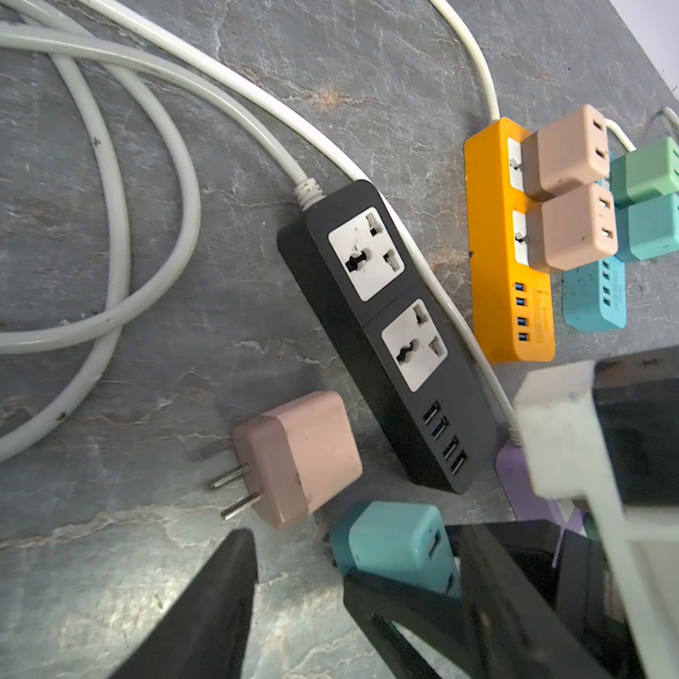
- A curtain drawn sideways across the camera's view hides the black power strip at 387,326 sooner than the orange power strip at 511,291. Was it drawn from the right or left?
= left
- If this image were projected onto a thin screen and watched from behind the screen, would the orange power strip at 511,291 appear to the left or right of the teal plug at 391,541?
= left
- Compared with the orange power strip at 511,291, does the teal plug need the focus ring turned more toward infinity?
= no
